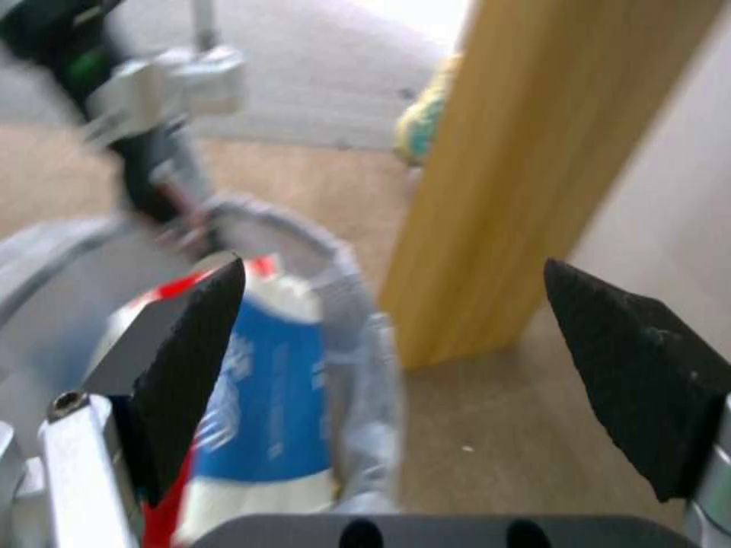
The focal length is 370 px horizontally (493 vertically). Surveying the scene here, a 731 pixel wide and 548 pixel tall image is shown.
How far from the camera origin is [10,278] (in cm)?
21.4

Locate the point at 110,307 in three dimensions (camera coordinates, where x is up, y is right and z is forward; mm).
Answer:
(-18, -181, 257)

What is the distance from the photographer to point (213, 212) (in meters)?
0.289

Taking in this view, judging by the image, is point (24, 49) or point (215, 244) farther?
point (215, 244)

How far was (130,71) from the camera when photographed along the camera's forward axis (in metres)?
0.219

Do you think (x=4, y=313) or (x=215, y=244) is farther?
(x=215, y=244)

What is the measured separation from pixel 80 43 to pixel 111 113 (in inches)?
1.22

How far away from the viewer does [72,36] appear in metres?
0.201

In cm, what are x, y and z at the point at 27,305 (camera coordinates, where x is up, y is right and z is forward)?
(-1.4, -20.1, 21.6)

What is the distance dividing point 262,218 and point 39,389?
163mm

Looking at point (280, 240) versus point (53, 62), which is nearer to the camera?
point (53, 62)

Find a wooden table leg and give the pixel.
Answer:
(518, 190)

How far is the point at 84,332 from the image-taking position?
247 mm

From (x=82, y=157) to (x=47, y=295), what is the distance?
0.746m

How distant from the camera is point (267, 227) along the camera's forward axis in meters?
0.298

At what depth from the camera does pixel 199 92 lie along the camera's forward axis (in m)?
0.244

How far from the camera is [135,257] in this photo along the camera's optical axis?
264mm

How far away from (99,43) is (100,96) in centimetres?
2.2
